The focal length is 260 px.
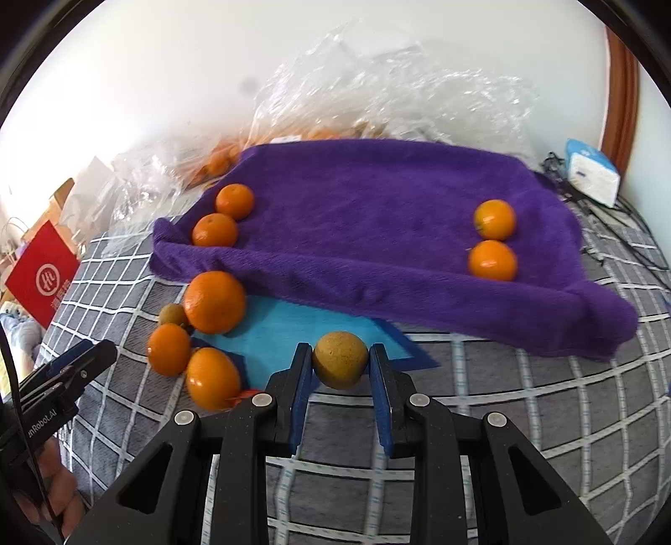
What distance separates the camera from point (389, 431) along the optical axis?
0.069 meters

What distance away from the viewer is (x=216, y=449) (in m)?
0.063

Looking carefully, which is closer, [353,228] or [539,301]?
[539,301]

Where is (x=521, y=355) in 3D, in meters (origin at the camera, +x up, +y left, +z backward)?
(-0.042, -0.109, -0.124)

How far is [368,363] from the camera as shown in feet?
0.382

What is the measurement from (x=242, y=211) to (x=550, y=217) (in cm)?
28.0

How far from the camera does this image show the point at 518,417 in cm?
10.1

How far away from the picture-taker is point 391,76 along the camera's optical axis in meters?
0.281

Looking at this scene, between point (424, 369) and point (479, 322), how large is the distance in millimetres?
41

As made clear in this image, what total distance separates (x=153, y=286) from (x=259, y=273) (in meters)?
0.132

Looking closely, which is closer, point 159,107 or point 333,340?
point 333,340

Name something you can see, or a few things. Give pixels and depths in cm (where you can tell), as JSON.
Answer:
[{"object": "partly hidden red fruit", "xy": [245, 394]}, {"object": "white box", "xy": [591, 172]}, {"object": "small brown fruit", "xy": [172, 315], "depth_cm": 15.6}, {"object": "purple towel", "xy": [378, 227], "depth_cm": 20.6}, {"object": "yellow-brown round fruit", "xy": [340, 359], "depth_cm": 10.6}]

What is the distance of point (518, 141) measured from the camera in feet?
0.884

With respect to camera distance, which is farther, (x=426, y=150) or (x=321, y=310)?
(x=426, y=150)

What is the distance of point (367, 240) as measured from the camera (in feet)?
0.647

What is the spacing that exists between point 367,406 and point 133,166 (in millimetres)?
485

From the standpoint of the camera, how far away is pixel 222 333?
0.155 metres

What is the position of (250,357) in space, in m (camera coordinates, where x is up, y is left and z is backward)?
(-0.044, 0.056, -0.149)
